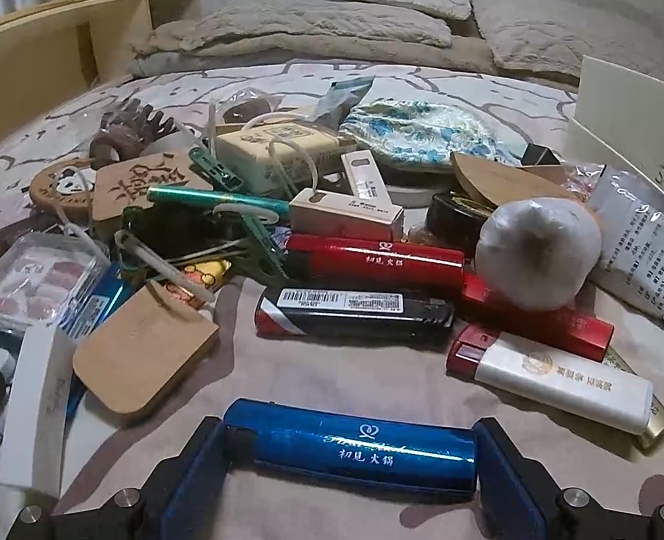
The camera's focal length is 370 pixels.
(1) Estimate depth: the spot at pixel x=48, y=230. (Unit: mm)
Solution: 190 millimetres
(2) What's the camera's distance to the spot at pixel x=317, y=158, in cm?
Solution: 21.6 centimetres
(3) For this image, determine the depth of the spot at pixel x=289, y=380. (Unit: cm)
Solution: 12.9 centimetres
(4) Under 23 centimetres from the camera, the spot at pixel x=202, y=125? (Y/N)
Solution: N
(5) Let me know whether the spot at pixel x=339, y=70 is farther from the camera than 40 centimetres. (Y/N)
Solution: Y
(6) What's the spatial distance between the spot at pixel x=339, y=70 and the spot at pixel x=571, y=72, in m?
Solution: 0.566 metres
